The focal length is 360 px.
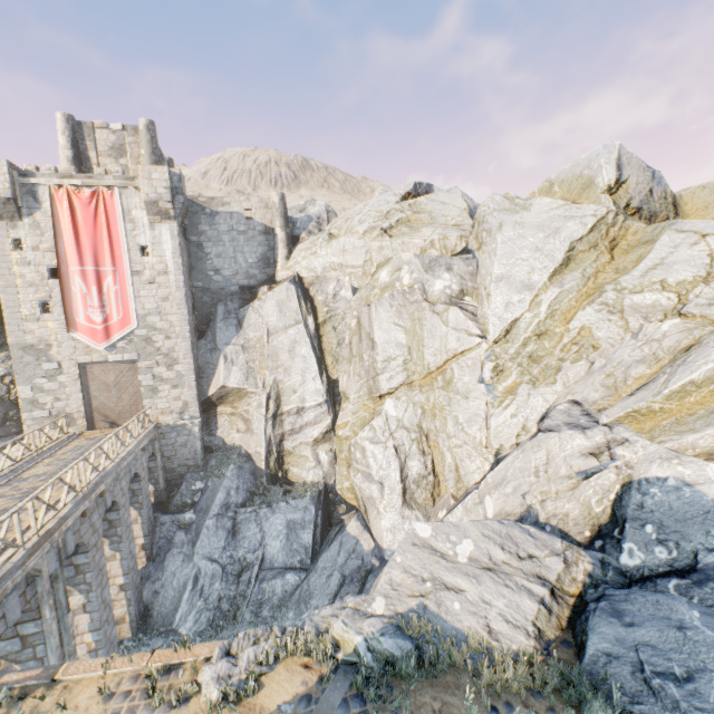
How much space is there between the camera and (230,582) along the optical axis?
17.1 metres

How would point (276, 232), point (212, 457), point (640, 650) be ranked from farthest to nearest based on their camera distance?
point (276, 232) > point (212, 457) > point (640, 650)

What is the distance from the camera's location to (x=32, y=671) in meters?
5.99

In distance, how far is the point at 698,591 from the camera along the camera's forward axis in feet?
18.9

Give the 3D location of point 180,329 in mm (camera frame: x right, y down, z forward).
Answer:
(-10634, -1644, 21469)

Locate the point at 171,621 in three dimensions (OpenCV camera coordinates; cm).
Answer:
(-834, 1190, 1603)

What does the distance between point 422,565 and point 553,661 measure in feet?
8.04

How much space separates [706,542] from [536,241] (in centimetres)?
1272

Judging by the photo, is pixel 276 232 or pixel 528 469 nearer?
pixel 528 469

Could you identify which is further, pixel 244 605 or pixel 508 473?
pixel 244 605

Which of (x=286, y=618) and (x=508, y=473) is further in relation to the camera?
(x=286, y=618)

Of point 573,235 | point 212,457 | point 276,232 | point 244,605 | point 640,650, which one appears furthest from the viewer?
point 276,232

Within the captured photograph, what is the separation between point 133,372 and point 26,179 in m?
11.3

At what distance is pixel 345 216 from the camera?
85.5 ft

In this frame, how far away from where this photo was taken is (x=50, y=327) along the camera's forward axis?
19750 millimetres

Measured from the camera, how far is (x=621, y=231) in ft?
48.9

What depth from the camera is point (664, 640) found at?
17.2ft

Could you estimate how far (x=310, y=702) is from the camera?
5.25 meters

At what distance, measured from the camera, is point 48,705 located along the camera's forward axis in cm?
547

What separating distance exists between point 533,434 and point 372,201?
69.1 ft

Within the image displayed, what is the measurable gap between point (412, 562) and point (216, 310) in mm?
21722

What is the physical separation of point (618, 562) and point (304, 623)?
653 centimetres

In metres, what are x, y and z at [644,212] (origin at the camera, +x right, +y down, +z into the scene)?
(12.81, -6.44, 15.92)
